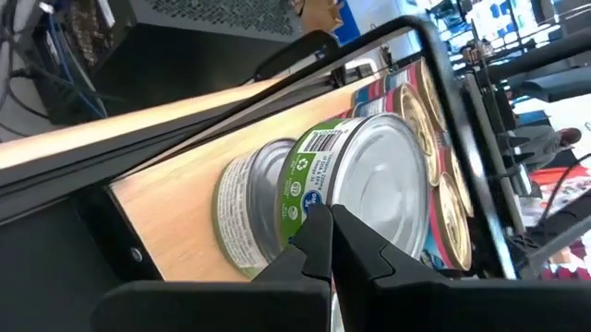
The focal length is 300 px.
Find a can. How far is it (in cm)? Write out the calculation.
Position in the image: (243, 210)
Opposite edges: (241, 271), (256, 150)
Size in pixels = sqrt((256 - 241)**2 + (271 - 150)**2) = 122 px
Real size ~ 6.7 cm
Distance = focal length * real size / size in pixels = 300 * 6.7 / 122 = 16.5 cm
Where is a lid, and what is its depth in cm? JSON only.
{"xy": [270, 158], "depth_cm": 16.7}
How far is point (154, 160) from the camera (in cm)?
15.1
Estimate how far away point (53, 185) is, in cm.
13.8
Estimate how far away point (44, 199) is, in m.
0.134
